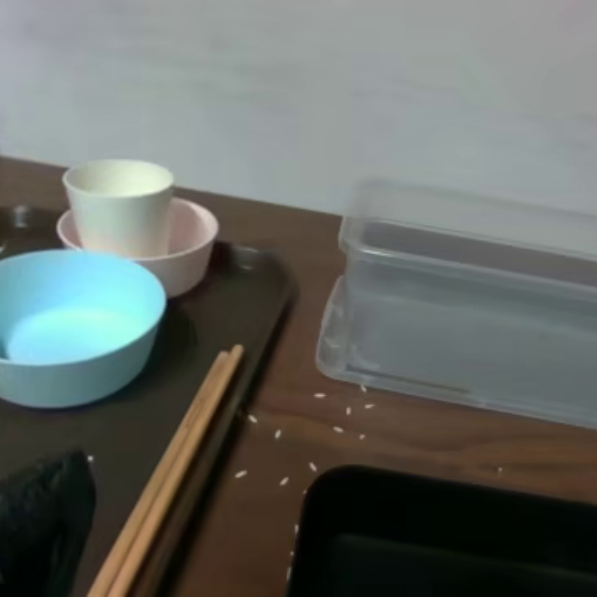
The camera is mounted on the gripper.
1. Camera view: the light blue bowl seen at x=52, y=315 left or right of the gripper?
left
2. Which side would I find the small white cup seen at x=111, y=208 on relative to my fingers, left or right?
left
3. I need the approach-axis distance from the fingertips to the small white cup seen at x=111, y=208. I need it in cm.
28.6 cm
4. If I wanted my jaws lined up with the black tray seen at x=229, y=312, how far would I slide sideways, in cm?
9.4 cm left
5. How far is it, along the gripper's heading, from the fingertips to the light blue bowl, in cm?
24.8 cm
